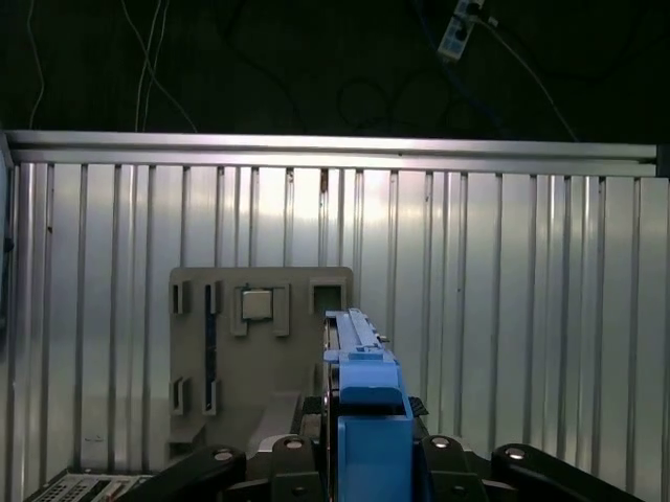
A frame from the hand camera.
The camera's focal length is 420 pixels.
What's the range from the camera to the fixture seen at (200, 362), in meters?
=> 0.468m
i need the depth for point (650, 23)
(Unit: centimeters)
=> 133.9cm
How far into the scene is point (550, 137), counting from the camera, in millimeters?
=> 1336mm
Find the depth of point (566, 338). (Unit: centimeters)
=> 47.6cm
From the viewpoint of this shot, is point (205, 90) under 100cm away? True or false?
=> false
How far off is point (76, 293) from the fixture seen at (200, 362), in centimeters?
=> 16.7cm
